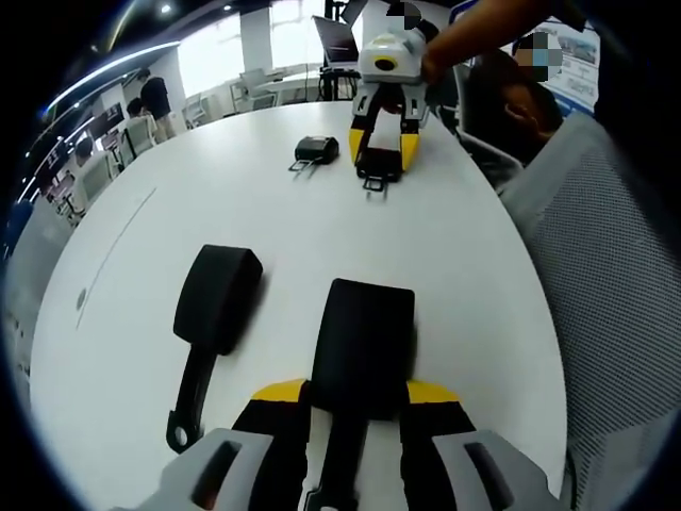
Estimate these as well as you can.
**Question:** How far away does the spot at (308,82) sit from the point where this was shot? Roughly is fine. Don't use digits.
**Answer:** fifty inches

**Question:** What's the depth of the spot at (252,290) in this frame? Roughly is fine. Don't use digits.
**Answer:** six inches

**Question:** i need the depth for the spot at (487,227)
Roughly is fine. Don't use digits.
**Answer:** eight inches

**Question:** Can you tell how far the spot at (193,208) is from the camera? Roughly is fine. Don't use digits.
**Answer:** nine inches

